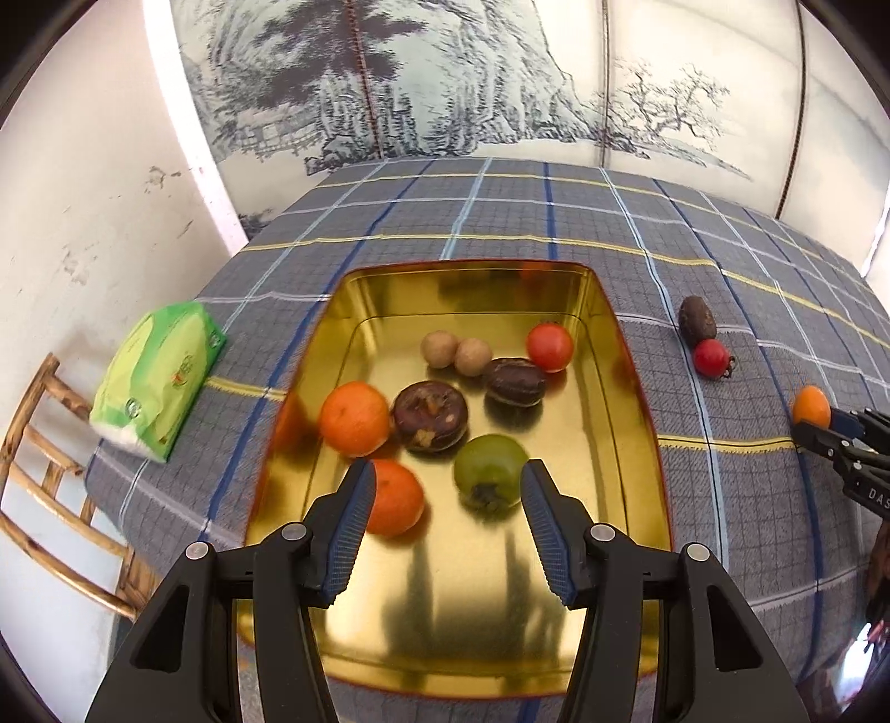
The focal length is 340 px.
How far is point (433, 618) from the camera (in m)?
0.133
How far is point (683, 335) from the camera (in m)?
0.223
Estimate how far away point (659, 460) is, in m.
0.122
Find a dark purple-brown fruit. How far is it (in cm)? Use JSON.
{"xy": [431, 415], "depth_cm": 17.8}
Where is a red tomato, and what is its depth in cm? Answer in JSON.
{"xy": [548, 345], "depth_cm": 20.0}
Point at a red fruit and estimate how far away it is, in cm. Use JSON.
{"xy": [712, 360], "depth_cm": 18.7}
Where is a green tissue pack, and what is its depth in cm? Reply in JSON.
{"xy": [153, 380], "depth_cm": 18.9}
